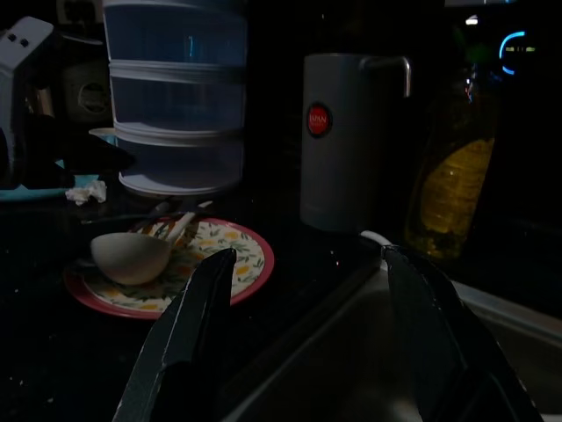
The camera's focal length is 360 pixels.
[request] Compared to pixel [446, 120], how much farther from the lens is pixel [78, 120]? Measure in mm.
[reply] 321 millimeters
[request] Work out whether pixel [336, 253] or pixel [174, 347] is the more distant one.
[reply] pixel [336, 253]
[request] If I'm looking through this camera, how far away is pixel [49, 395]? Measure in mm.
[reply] 237 millimeters
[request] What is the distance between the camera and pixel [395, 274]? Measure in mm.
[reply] 100 millimeters
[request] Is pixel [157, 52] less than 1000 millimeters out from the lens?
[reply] yes
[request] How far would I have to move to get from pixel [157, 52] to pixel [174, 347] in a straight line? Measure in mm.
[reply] 596 millimeters
